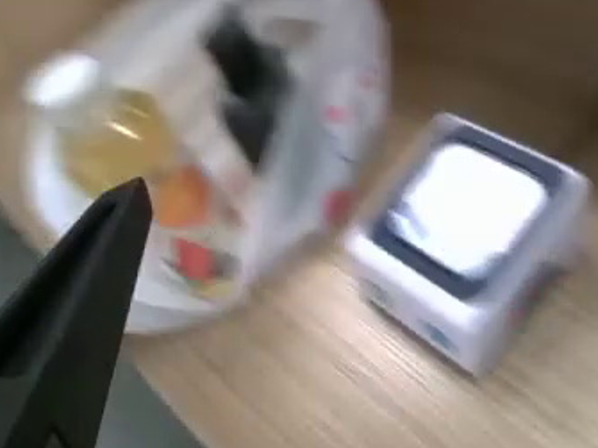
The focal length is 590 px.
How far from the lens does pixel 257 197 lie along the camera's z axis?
0.37 m

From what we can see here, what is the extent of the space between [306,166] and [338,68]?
0.228ft

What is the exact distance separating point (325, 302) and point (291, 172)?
0.287 feet

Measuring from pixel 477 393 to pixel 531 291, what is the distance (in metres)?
0.07

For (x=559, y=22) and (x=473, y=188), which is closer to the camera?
(x=473, y=188)

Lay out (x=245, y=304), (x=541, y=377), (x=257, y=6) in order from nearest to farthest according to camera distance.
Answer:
(x=541, y=377), (x=245, y=304), (x=257, y=6)

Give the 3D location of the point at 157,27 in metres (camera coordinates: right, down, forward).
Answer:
(-0.115, -0.162, 0.487)

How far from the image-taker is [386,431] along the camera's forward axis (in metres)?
0.32

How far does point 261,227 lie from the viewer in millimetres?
390

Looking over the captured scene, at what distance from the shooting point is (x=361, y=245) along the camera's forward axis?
12.89 inches

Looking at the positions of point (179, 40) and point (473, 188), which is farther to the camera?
point (179, 40)

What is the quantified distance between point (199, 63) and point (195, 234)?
0.22 m

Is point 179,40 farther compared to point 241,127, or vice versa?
point 179,40

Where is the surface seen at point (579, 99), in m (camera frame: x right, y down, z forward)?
(0.203, -0.090, 0.411)

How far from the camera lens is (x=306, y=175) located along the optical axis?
0.39 metres

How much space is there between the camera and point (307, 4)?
49.9 cm

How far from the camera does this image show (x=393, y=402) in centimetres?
32.9

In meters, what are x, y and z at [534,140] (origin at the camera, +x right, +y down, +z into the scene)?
(0.166, -0.059, 0.402)

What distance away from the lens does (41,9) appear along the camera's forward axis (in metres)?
0.69

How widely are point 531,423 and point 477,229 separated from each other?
0.11 metres

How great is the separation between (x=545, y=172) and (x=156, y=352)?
271mm

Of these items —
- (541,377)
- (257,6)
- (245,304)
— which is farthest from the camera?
(257,6)

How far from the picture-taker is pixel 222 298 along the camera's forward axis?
0.41m
